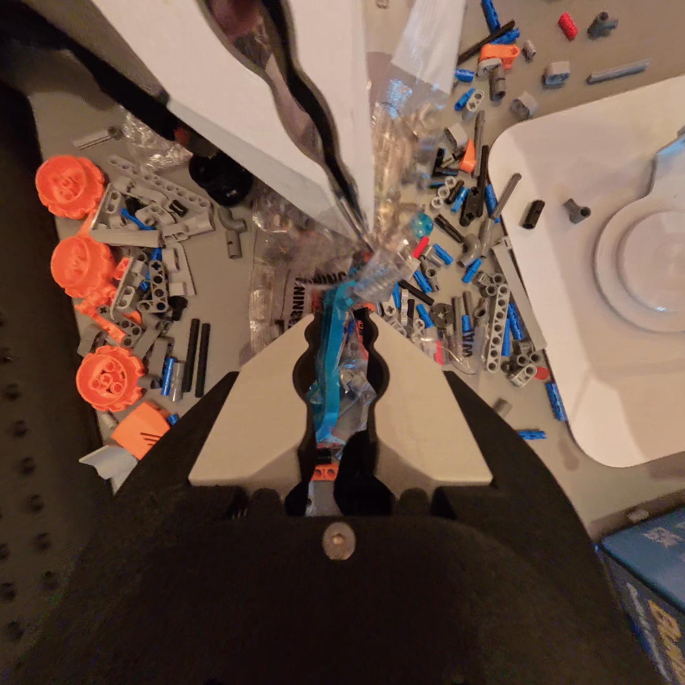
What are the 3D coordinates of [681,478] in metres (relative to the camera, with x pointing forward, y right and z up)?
(0.180, 0.212, -0.085)

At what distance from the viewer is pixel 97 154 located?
0.629ft

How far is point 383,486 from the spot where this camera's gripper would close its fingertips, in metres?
0.111

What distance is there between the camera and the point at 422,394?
8.5 cm

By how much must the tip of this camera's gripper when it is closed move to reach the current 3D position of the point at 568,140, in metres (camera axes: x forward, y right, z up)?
(0.034, 0.146, 0.117)

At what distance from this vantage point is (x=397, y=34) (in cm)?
8.9

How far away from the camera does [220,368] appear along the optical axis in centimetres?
18.5

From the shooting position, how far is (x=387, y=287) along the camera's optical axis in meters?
0.118

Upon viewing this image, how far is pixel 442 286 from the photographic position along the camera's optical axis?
0.187 meters

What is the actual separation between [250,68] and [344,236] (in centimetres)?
5.1

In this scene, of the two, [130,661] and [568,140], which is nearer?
[130,661]

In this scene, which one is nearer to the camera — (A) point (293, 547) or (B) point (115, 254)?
(A) point (293, 547)

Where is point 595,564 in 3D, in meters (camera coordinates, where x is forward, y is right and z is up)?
(0.050, 0.044, -0.039)

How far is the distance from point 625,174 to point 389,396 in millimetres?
232

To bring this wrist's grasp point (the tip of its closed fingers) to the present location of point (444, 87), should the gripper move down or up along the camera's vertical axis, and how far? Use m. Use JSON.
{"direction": "up", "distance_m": 0.075}

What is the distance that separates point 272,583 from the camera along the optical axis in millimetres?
44

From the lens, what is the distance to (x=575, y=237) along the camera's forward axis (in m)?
0.184

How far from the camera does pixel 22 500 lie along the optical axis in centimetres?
16.2

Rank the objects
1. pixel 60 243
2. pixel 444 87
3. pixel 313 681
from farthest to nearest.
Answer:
pixel 60 243, pixel 444 87, pixel 313 681

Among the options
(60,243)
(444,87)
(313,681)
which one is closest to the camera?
(313,681)

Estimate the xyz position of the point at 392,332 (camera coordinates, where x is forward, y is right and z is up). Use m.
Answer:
(0.115, 0.020, 0.004)

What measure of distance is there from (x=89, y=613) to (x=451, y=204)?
22.3 cm

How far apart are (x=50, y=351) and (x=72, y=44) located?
166 millimetres

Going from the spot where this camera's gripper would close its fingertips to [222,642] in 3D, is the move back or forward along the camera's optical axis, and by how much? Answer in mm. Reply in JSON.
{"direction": "back", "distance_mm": 113}

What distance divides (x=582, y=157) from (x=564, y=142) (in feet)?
0.049

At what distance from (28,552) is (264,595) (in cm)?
21.6

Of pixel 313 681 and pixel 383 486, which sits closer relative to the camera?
pixel 313 681
